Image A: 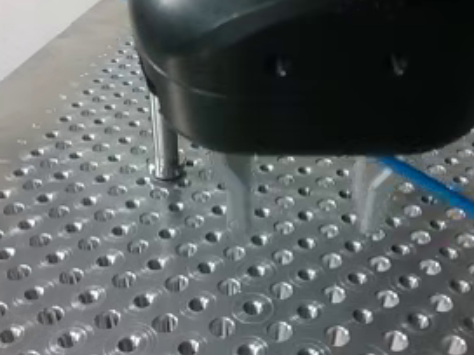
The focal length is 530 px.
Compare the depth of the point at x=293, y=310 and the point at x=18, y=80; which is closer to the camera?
the point at x=293, y=310

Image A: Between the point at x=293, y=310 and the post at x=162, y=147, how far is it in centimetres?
10.8 cm

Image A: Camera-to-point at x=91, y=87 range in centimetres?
35.9 cm

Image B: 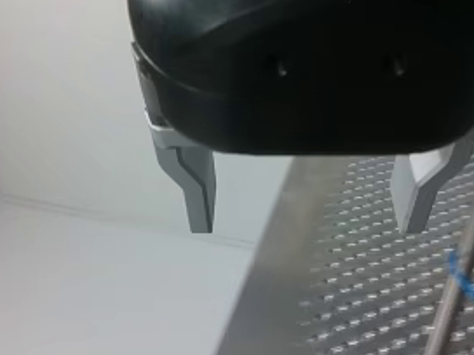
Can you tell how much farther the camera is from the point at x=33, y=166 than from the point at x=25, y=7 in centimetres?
23.3 cm

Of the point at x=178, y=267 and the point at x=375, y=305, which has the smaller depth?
the point at x=375, y=305

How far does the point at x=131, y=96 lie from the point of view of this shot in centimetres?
136.9 cm

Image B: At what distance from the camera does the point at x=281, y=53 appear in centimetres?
7.8 cm

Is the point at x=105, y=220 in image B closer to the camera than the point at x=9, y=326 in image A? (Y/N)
N

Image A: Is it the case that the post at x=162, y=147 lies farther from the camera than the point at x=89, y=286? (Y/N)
Y

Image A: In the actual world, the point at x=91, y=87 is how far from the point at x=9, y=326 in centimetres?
20.7 cm

